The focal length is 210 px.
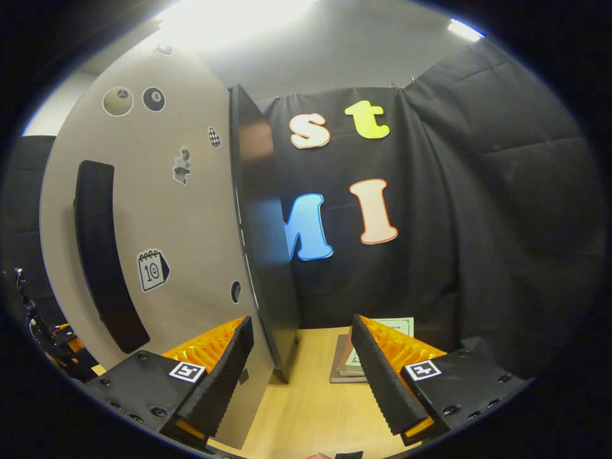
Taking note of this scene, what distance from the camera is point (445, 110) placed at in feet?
1.745

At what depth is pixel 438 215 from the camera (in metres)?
0.690

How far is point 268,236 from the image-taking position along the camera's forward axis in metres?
0.495

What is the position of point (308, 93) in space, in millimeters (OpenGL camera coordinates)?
(18, 876, -904)

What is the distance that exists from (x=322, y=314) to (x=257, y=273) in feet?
1.940

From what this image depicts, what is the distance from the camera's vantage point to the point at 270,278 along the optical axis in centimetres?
45.4

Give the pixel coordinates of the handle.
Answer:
(106, 255)

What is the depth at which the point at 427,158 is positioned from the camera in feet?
2.329

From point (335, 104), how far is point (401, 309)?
3.880ft

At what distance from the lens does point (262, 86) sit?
3.202 feet

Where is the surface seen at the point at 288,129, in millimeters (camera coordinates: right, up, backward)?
(-85, 574, -902)

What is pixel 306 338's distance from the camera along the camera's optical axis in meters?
0.724

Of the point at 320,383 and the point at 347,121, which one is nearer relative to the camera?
the point at 320,383

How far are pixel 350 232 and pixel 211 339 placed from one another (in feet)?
2.550

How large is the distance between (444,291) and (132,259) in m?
1.001

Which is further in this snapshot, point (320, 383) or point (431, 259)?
point (431, 259)

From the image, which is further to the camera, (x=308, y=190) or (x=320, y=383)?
(x=308, y=190)

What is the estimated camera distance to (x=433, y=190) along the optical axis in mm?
701
